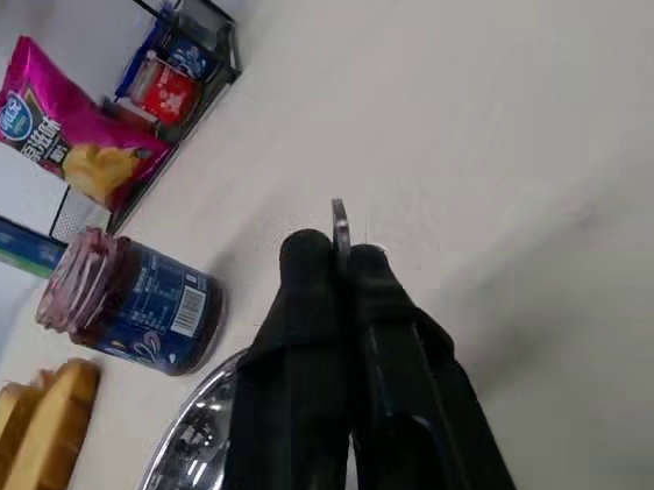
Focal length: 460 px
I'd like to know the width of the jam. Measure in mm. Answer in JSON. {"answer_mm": 54}
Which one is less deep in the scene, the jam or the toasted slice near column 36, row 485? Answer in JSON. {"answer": "jam"}
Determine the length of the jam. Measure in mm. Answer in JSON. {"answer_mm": 90}
